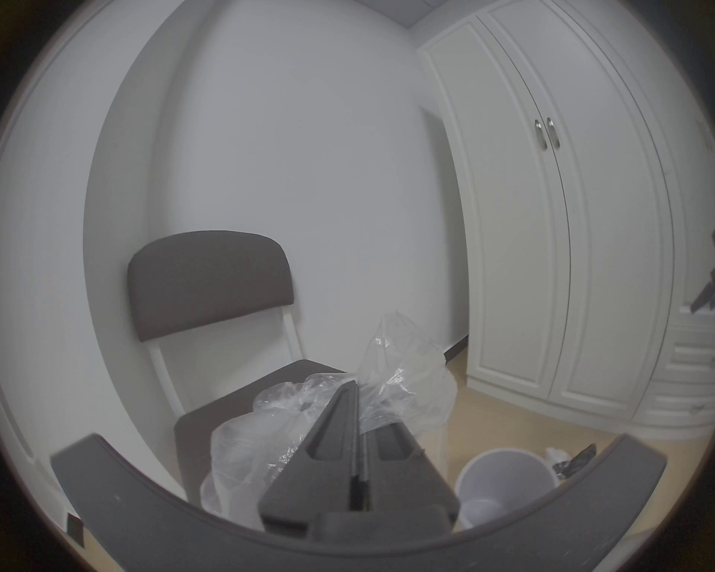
90 centimeters — is the surface at (259, 292) closer than that to the camera? Write 1 for yes and 0 for no. Answer: 1
Tell me the distance from the camera to the surface at (278, 294). I need it in cm. Answer: Roughly 47.5 centimeters.
Give me the direct distance from the surface at (272, 341) to the surface at (259, 292). I need it in cm. Answer: About 17.5 centimeters apart.
I want the one farther from the camera, the surface at (356, 196) or the surface at (272, 341). Answer: I think the surface at (356, 196).
What's the depth to the surface at (375, 209)? I need it in cm. Answer: About 72.3 centimeters from the camera.
